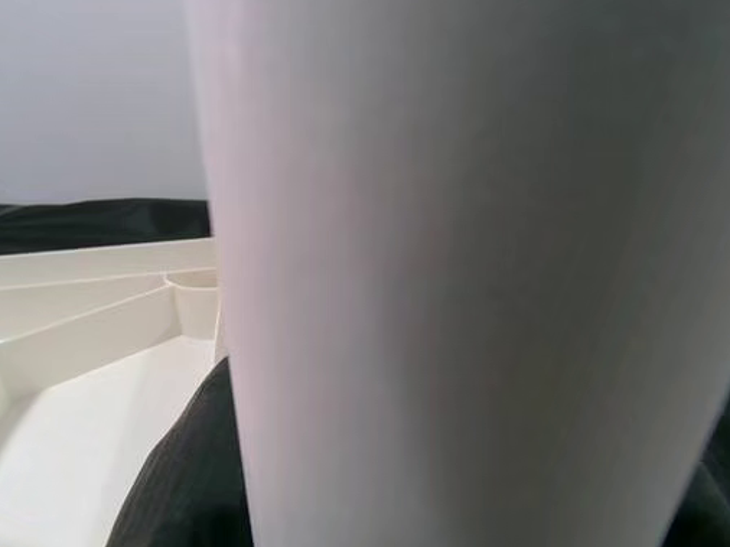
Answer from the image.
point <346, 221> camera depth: 5 centimeters.
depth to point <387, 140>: 5 centimeters.
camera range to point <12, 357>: 32 centimeters.
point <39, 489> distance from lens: 25 centimeters.
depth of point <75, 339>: 34 centimeters.
